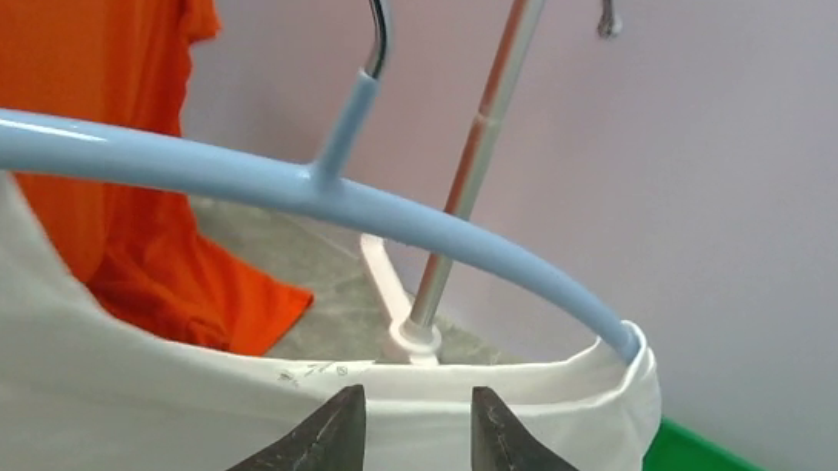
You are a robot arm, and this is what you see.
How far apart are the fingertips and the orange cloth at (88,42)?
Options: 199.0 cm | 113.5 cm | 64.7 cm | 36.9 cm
36.9 cm
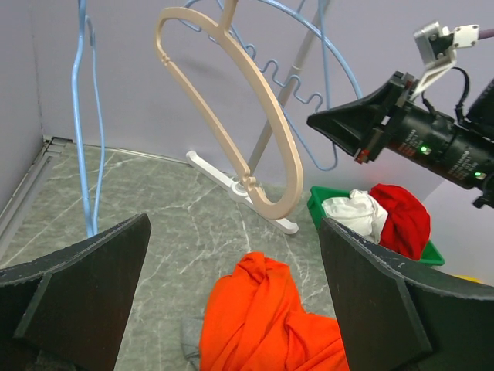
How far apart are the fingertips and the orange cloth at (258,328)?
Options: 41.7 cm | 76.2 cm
41.7 cm
